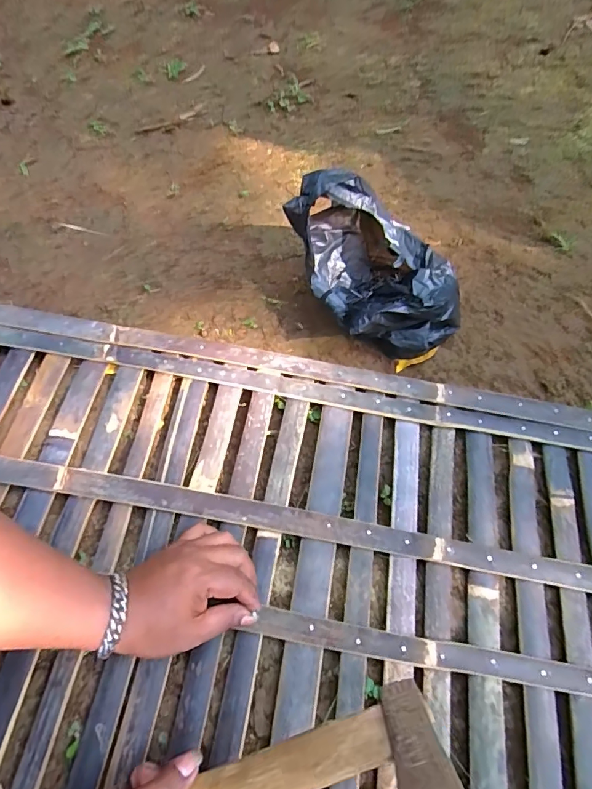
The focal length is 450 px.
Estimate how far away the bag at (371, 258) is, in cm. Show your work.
Endpoints: (301, 179), (458, 330)
Real size ≈ 25.8 cm
Apparent size = √((458 − 301)² + (330 − 179)²) = 218 px
Depth = focal length × real size ÷ apparent size = 450 × 25.8 ÷ 218 = 53.3 cm
